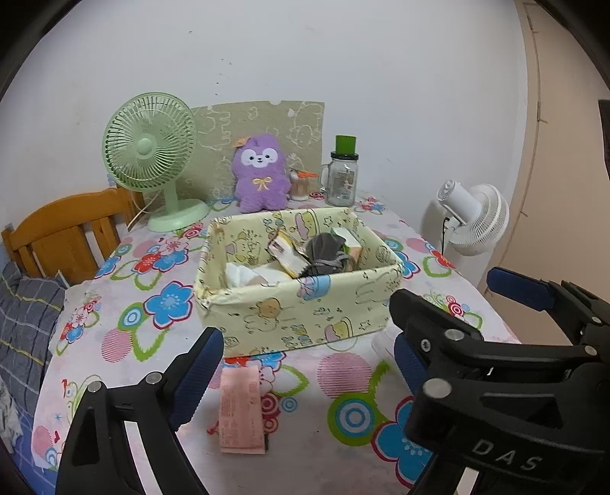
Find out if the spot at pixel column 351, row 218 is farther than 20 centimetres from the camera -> yes
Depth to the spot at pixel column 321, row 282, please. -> roughly 19.3 centimetres
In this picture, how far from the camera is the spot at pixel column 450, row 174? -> roughly 76.1 centimetres
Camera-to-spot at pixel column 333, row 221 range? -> roughly 33.2 centimetres
